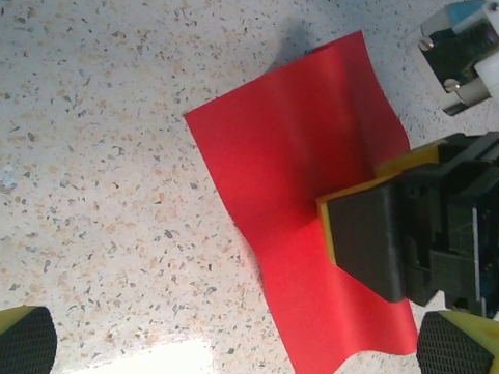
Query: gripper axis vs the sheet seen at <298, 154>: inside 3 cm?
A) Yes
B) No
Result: B) No
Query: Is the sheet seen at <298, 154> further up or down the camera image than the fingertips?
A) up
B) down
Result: A) up
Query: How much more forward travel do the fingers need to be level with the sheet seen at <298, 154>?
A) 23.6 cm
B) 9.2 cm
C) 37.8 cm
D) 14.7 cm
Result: D) 14.7 cm
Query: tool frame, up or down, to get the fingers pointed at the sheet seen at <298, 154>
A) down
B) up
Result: A) down
